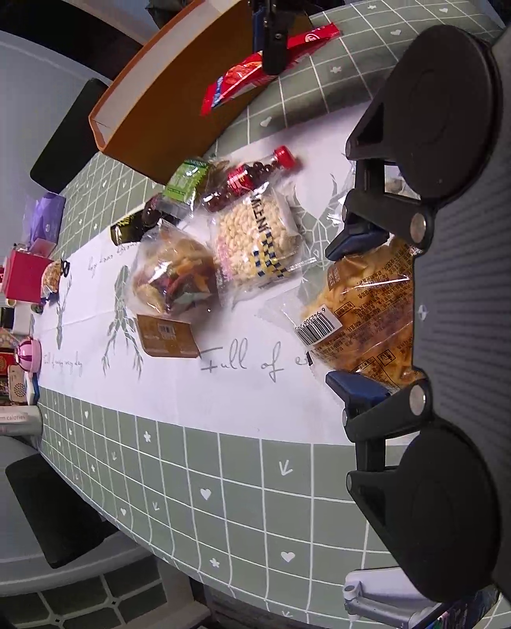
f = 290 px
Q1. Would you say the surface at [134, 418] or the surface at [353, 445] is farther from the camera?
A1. It would be the surface at [134, 418].

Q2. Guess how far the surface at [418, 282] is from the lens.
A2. Roughly 6.0 centimetres.

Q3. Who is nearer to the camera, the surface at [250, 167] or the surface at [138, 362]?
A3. I'd say the surface at [250, 167].

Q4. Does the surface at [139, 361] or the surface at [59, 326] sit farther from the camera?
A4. It's the surface at [59, 326].

